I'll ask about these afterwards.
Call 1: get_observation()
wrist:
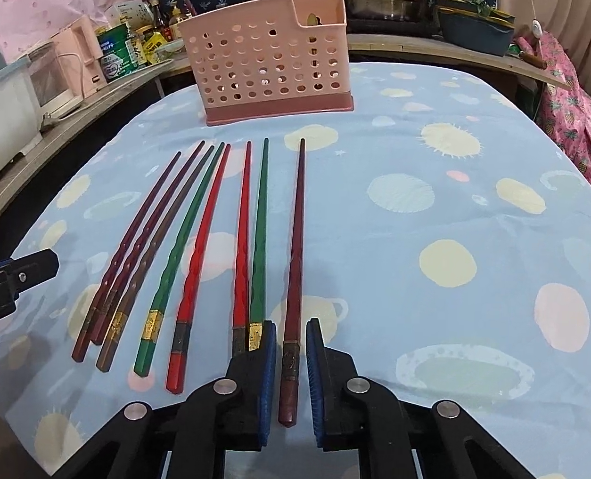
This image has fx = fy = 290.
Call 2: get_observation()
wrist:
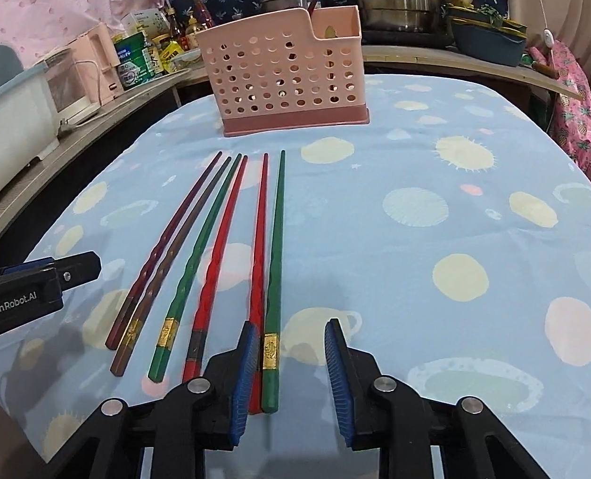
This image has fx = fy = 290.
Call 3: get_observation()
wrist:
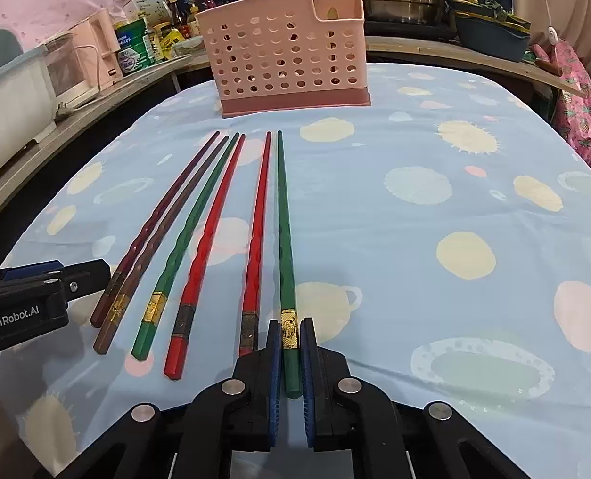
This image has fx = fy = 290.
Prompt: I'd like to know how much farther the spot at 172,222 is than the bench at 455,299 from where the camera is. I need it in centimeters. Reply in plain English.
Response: About 7.7 cm further away.

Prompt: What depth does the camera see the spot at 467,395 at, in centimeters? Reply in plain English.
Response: 9.1 cm.

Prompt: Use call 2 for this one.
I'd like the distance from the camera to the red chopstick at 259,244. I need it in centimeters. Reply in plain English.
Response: The red chopstick at 259,244 sits about 19.7 cm away.

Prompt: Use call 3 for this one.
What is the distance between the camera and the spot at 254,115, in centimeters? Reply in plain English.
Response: About 32.2 cm from the camera.

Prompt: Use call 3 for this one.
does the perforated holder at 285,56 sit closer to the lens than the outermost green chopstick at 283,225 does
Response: No.

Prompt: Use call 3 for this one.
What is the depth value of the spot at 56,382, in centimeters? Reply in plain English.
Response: Around 11.5 cm.

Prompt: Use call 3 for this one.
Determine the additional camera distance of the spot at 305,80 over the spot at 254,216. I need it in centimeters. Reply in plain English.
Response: Roughly 10.1 cm farther from the camera.

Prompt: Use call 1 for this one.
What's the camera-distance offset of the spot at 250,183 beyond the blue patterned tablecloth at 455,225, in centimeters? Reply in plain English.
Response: 6.1 cm farther.

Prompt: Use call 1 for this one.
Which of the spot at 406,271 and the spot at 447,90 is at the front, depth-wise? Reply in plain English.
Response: Pretty sure it's the spot at 406,271.

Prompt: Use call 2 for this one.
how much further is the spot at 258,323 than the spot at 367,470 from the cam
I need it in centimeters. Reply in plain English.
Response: The gap is 6.2 cm.

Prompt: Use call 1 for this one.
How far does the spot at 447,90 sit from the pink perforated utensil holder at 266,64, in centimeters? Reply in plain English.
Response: 26.9 cm

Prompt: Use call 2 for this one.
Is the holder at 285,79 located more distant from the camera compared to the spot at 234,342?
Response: Yes.

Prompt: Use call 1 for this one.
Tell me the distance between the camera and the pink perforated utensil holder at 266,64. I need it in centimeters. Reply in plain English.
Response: Approximately 27.8 cm.

